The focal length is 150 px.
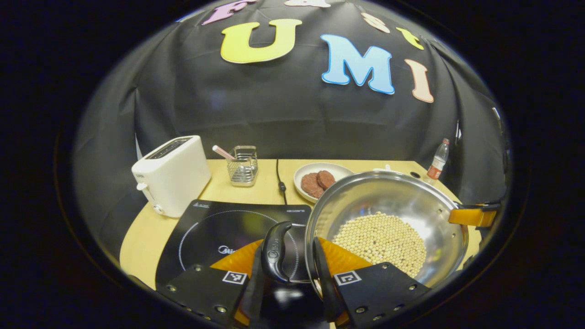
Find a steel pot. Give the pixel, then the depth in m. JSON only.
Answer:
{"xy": [402, 196], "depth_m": 0.229}

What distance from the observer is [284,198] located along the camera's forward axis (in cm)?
39.2

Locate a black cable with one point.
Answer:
(280, 183)

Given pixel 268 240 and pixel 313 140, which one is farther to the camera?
pixel 313 140

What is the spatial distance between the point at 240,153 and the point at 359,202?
0.404m

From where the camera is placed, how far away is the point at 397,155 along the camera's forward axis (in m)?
0.668

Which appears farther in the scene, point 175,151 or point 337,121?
point 337,121

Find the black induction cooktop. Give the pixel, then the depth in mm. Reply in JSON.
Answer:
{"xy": [215, 228], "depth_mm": 226}

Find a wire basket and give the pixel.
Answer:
[243, 166]

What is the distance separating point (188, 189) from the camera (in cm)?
32.5

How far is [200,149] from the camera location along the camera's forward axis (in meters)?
0.400

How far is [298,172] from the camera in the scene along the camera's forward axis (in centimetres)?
49.1

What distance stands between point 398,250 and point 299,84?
63.8 centimetres

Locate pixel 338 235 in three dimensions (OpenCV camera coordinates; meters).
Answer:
(0.072, 0.119, 0.196)

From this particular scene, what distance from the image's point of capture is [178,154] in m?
0.284

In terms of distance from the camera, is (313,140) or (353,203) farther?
(313,140)

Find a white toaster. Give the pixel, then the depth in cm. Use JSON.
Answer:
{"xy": [171, 176], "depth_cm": 25.8}

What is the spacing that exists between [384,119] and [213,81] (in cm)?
78.0

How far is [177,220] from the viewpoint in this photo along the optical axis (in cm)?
28.0

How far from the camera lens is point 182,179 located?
11.83 inches

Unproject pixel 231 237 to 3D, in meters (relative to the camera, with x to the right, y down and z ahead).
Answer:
(-0.108, 0.139, 0.213)

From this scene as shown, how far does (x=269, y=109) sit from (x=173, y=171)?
0.427 m
